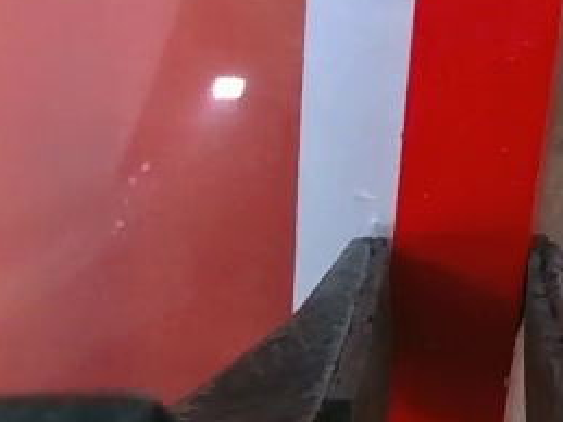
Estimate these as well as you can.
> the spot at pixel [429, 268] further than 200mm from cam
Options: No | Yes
No
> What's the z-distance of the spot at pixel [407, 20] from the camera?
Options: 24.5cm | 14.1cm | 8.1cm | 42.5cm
14.1cm
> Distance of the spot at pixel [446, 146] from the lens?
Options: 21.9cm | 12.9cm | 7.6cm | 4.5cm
12.9cm
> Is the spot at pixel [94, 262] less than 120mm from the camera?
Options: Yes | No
No
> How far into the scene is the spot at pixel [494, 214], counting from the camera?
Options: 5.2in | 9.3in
5.2in
